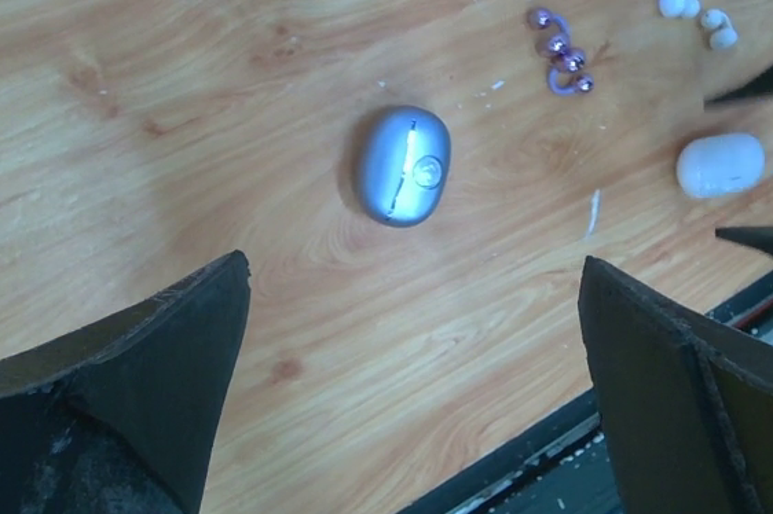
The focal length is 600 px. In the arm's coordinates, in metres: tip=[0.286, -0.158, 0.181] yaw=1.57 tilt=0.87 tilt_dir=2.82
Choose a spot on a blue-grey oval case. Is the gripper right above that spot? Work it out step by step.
Blue-grey oval case: pixel (403, 165)
Where the gripper would land: (298, 205)
Gap right in the picture ≈ 0.048 m
Gap up in the picture ≈ 0.022 m
Picture right, in the arm's axes = (cos(yaw), sin(yaw)) = (cos(1.57), sin(1.57)) = (0.001, 1.000)
Picture up, in the arm's axes = (-sin(yaw), cos(yaw)) = (-1.000, 0.001)
Move = gap right × picture right + gap up × picture up = 0.048 × (0.001, 1.000) + 0.022 × (-1.000, 0.001) = (-0.022, 0.048) m
Goal = tip + move = (0.286, -0.158) + (-0.022, 0.048) = (0.264, -0.110) m
Length of the move = √((-0.022)² + 0.048²) = 0.053 m
Lined up (within 0.02 m)? 0.053 ≥ 0.02, so no
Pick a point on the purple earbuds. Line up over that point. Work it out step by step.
Purple earbuds: pixel (559, 55)
Where the gripper would land: (298, 205)
Gap right in the picture ≈ 0.151 m
Gap up in the picture ≈ 0.086 m
Picture right, in the arm's axes = (cos(yaw), sin(yaw)) = (cos(1.57), sin(1.57)) = (0.001, 1.000)
Picture up, in the arm's axes = (-sin(yaw), cos(yaw)) = (-1.000, 0.001)
Move = gap right × picture right + gap up × picture up = 0.151 × (0.001, 1.000) + 0.086 × (-1.000, 0.001) = (-0.086, 0.151) m
Goal = tip + move = (0.286, -0.158) + (-0.086, 0.151) = (0.200, -0.007) m
Length of the move = √((-0.086)² + 0.151²) = 0.174 m
Lined up to begin with (within 0.02 m)? 0.174 ≥ 0.02, so no
